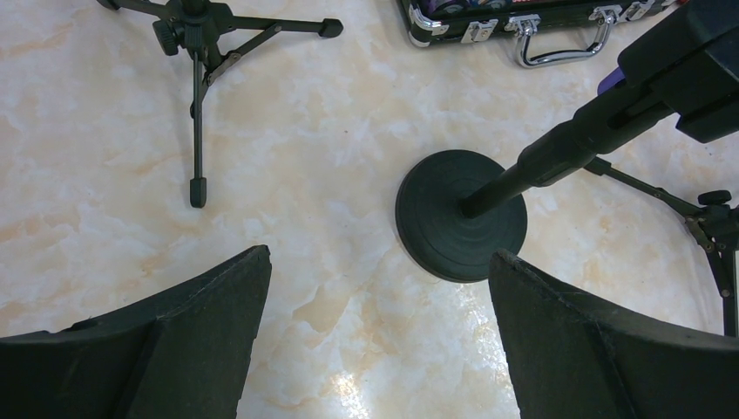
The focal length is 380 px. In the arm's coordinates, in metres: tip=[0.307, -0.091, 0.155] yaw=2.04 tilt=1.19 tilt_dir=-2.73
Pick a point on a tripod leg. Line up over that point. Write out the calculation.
Tripod leg: at (199, 183)
Spot straight below the gripper: (347, 293)
Error right in the picture ≈ -0.110 m
Error up in the picture ≈ 0.074 m
Picture right, in the arm's axes = (cos(yaw), sin(yaw)) = (cos(2.04), sin(2.04)) = (-0.452, 0.892)
Picture up, in the arm's axes = (-sin(yaw), cos(yaw)) = (-0.892, -0.452)
Move = error right × picture right + error up × picture up = -0.110 × (-0.452, 0.892) + 0.074 × (-0.892, -0.452) = (-0.016, -0.132) m
Goal = tip + move = (0.307, -0.091) + (-0.016, -0.132) = (0.291, -0.223) m
Distance to move = √((-0.016)² + (-0.132)²) = 0.133 m
Lined up already (within 0.02 m)? 0.133 ≥ 0.02, so no
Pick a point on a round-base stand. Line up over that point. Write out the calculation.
Round-base stand: at (452, 242)
Spot straight below the gripper: (347, 293)
Error right in the picture ≈ 0.079 m
Error up in the picture ≈ 0.039 m
Picture right, in the arm's axes = (cos(yaw), sin(yaw)) = (cos(2.04), sin(2.04)) = (-0.452, 0.892)
Picture up, in the arm's axes = (-sin(yaw), cos(yaw)) = (-0.892, -0.452)
Move = error right × picture right + error up × picture up = 0.079 × (-0.452, 0.892) + 0.039 × (-0.892, -0.452) = (-0.070, 0.053) m
Goal = tip + move = (0.307, -0.091) + (-0.070, 0.053) = (0.237, -0.038) m
Distance to move = √((-0.070)² + 0.053²) = 0.088 m
Lined up already (within 0.02 m)? 0.088 ≥ 0.02, so no
